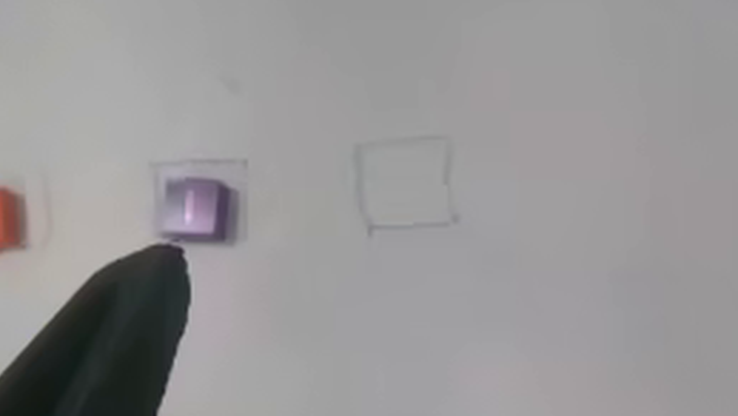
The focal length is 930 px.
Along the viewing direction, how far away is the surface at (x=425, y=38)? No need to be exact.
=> 51 cm from the camera.
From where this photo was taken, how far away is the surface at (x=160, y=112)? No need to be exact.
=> The camera is 53 cm from the surface at (x=160, y=112).
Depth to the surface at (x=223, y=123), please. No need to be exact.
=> Looks like 52 cm.
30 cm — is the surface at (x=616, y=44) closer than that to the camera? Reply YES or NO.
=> NO
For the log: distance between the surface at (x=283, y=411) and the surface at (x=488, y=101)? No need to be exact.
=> Roughly 19 cm in a straight line.
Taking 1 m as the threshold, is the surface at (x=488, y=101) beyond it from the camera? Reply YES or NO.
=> NO
